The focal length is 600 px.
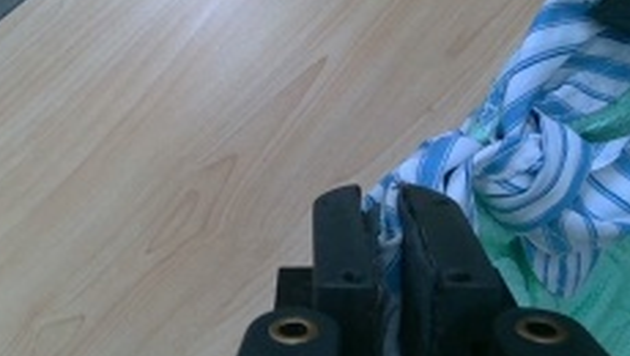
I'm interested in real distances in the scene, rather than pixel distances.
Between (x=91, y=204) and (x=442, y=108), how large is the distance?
173mm

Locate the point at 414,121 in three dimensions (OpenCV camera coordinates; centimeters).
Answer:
(4.7, -2.6, 28.2)

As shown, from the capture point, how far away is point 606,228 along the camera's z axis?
12.3 cm

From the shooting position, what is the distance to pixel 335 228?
0.294 ft

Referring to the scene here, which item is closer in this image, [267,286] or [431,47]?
[267,286]

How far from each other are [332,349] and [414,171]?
4.6cm

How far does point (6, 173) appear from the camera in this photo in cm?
30.0

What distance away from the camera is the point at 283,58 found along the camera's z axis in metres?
0.31

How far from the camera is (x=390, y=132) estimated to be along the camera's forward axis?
0.922ft

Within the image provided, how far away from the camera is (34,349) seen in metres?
0.25

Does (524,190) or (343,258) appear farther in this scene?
(524,190)

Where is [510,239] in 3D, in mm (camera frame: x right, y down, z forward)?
(47, 15, 140)

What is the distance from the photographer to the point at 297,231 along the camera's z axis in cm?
26.1

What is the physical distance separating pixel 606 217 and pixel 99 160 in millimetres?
240

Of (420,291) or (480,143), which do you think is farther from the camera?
(480,143)

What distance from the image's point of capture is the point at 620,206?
12.9 centimetres

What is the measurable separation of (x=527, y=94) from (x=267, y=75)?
208mm

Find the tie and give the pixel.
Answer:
[546,149]
